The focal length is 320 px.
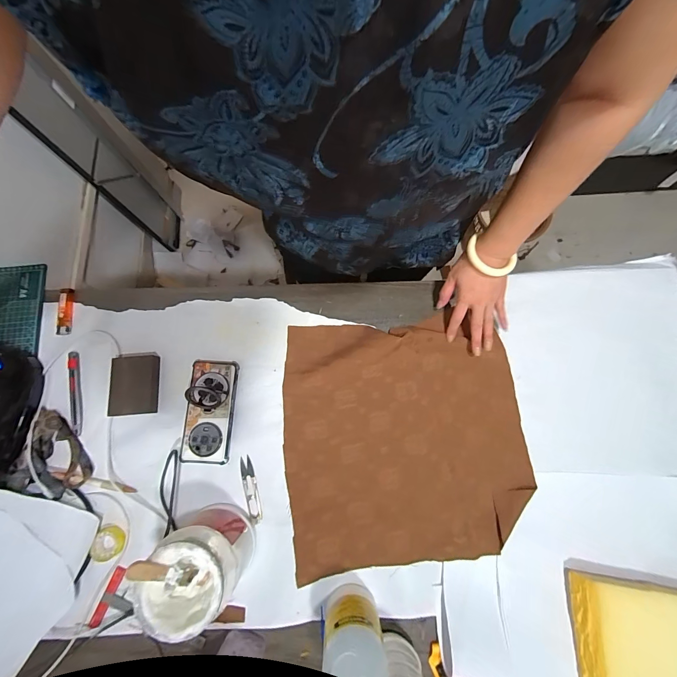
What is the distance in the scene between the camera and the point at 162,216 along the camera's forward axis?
143.4 cm

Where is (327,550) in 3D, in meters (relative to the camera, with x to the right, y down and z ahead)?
(-0.018, 0.341, 0.523)

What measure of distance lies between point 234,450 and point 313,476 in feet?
0.469

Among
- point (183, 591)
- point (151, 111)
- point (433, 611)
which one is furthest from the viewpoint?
point (433, 611)

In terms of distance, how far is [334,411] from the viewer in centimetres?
57.2

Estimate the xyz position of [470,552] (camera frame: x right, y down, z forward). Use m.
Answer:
(0.212, 0.344, 0.522)

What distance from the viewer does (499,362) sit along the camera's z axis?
59.0 centimetres

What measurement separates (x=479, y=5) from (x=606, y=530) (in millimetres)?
807

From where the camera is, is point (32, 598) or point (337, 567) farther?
point (32, 598)

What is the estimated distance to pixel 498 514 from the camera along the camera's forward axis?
1.761 feet

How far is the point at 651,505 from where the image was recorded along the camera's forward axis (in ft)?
1.874

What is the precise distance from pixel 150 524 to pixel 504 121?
69.6 cm

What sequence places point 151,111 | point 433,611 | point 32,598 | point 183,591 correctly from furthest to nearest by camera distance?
1. point 32,598
2. point 433,611
3. point 183,591
4. point 151,111

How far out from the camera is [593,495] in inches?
25.41

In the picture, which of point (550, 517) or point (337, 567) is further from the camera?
point (550, 517)

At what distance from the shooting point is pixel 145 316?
616mm

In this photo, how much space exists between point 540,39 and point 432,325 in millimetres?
485

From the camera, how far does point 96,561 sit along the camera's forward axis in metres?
0.515

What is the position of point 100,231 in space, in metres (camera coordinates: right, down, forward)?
(-0.870, -0.389, 1.186)

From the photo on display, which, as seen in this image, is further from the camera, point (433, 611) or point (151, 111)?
point (433, 611)

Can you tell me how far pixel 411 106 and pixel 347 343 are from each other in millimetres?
434

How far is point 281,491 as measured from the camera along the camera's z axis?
55.0 centimetres

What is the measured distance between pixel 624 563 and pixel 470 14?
31.50 inches
